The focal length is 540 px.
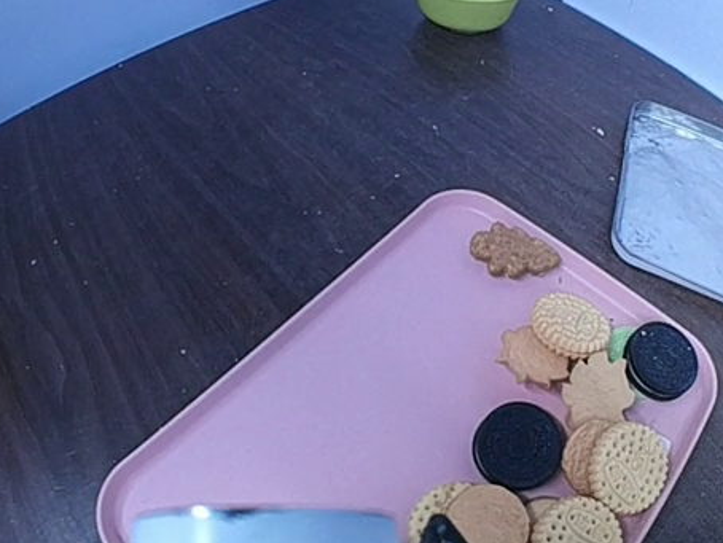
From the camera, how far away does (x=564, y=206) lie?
363 millimetres

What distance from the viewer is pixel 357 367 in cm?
29.0

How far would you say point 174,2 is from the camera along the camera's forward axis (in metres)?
0.52

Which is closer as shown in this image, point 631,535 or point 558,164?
point 631,535

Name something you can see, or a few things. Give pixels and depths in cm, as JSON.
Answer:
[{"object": "pink tray", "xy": [322, 398], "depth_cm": 28.0}, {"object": "cookies", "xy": [628, 465], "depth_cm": 23.7}, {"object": "brown flower-shaped cookie", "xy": [513, 250], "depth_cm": 32.3}, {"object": "silver tray", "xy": [720, 215], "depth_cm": 35.8}]

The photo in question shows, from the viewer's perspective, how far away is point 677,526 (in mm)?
236

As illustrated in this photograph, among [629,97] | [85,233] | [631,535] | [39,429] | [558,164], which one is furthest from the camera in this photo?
[629,97]

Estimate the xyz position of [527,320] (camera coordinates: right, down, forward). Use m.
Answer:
(0.098, 0.029, 0.307)

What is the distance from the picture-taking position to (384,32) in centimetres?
49.2

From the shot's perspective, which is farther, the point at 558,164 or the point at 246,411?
the point at 558,164

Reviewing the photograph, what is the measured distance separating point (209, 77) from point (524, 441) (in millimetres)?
394

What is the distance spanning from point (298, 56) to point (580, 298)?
32.8 cm

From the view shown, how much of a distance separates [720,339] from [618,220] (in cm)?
10.9

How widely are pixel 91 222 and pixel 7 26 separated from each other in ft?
0.88

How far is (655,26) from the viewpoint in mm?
495

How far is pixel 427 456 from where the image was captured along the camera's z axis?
262 mm

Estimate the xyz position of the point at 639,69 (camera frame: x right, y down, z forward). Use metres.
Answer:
(0.284, -0.199, 0.470)

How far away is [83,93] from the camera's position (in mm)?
448
